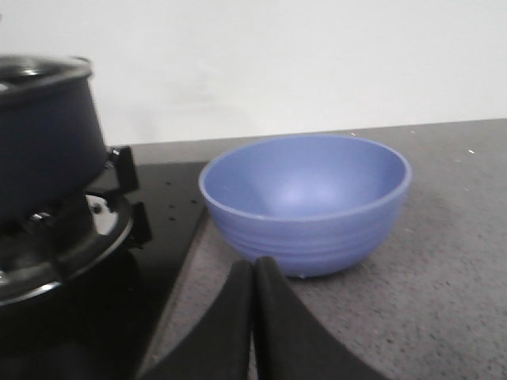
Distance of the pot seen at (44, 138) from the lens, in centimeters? It's 26.8 centimeters away.
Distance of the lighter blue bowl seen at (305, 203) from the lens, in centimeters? It's 34.6 centimeters away.
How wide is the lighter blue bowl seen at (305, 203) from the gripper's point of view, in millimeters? 119 millimeters, roughly.
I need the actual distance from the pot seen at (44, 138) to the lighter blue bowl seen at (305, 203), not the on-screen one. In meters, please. 0.210 meters
